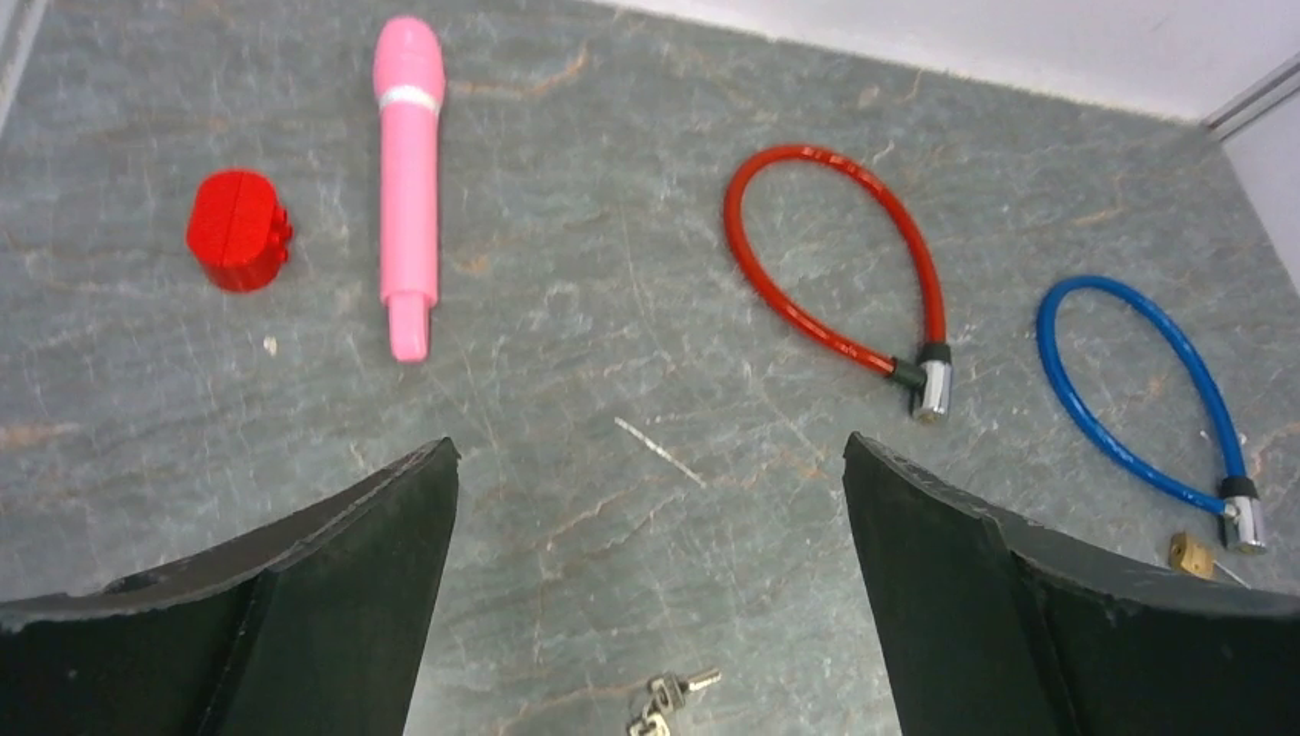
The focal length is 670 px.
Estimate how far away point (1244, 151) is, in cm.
78.7
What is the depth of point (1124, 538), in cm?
49.6
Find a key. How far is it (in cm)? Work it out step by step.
Pixel: (670, 689)
Edge pixels: (651, 699), (721, 676)
Size in pixels = √((721 - 651)² + (699 - 676)²) = 74 px
Real size ≈ 4.1 cm
Distance from the camera = focal length · real size / size in pixels = 670 · 4.1 / 74 = 37.1 cm
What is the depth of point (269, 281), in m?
0.378
